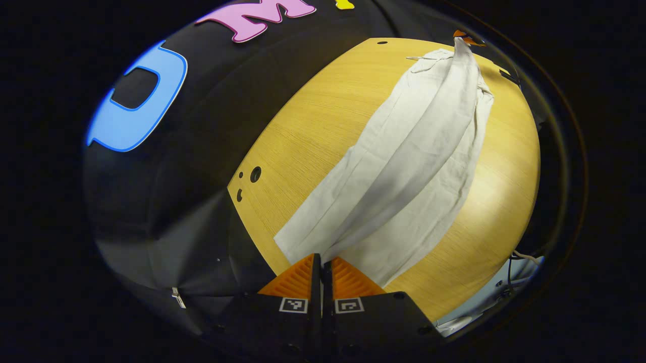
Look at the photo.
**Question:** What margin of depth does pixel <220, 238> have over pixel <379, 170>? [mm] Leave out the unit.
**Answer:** 261

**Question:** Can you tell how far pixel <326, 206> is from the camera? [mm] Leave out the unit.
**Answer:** 292

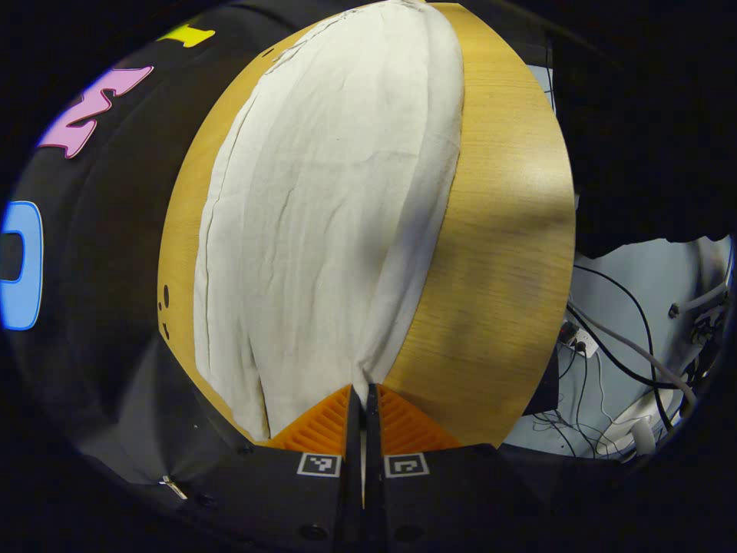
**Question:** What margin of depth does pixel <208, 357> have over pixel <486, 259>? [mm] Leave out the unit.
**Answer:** 150

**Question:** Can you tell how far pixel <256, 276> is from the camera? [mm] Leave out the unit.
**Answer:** 191

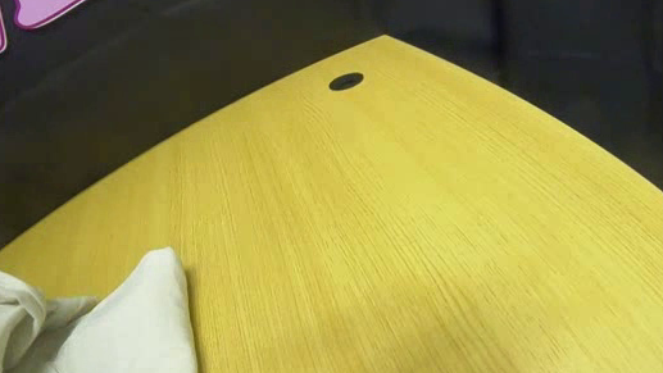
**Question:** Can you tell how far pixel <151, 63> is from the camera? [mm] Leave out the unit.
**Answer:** 579

